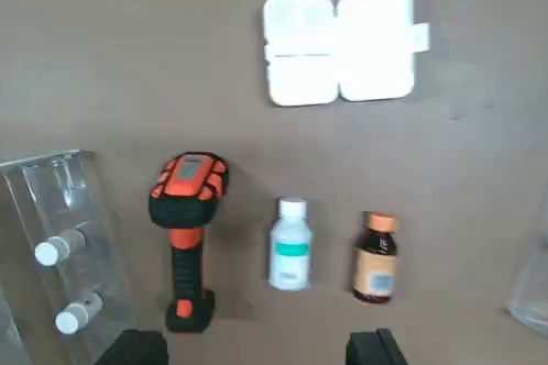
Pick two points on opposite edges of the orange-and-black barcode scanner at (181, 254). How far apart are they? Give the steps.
Actual span ≈ 19.7 cm
Endpoints: (173, 330), (193, 152)
Span in pixels = √((193 − 173)² + (330 − 152)²) = 179 px
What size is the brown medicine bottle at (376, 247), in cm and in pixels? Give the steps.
Actual span ≈ 10.1 cm
Endpoints: (373, 302), (379, 212)
Span in pixels = √((379 − 373)² + (302 − 212)²) = 90 px
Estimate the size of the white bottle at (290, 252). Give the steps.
Actual span ≈ 10.2 cm
Endpoints: (289, 289), (293, 198)
Span in pixels = √((293 − 289)² + (289 − 198)²) = 91 px
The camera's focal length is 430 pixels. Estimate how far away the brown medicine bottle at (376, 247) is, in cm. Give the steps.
Distance = focal length × actual span ÷ span in pixels = 430 × 10.1 ÷ 90 = 48.3 cm
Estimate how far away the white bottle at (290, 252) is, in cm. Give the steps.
Distance = focal length × actual span ÷ span in pixels = 430 × 10.2 ÷ 91 = 48.2 cm
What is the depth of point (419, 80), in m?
0.465
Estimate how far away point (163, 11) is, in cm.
46.6
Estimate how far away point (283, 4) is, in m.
0.434
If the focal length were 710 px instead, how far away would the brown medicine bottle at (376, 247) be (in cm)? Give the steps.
Distance = focal length × actual span ÷ span in pixels = 710 × 10.1 ÷ 90 = 79.7 cm
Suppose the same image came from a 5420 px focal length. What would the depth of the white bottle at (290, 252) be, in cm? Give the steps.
Distance = focal length × actual span ÷ span in pixels = 5420 × 10.2 ÷ 91 = 607.5 cm
